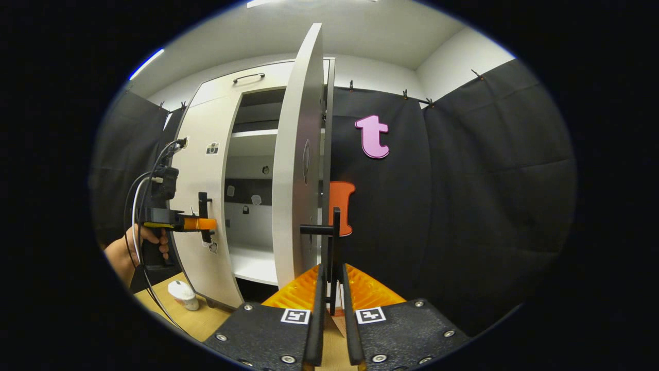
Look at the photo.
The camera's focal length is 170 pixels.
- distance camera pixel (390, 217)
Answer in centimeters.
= 88.9
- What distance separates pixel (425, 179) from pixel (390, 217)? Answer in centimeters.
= 34.7
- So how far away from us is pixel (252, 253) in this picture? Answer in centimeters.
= 61.5
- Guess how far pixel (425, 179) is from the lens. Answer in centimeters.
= 89.8
